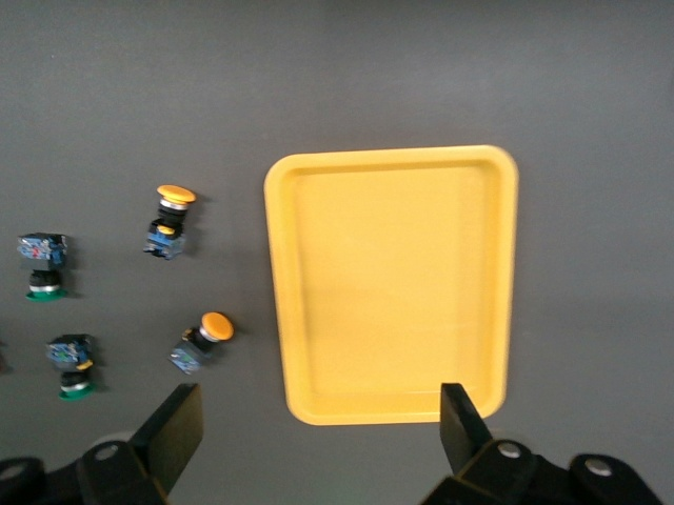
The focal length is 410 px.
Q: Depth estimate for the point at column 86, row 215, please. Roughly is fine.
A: 19 inches
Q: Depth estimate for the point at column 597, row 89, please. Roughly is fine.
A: 17 inches
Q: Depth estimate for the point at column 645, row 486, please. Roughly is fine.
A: 4 inches
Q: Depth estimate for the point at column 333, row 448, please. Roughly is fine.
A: 22 inches
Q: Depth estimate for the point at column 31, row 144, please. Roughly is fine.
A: 18 inches
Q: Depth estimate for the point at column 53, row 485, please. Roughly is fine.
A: 4 inches
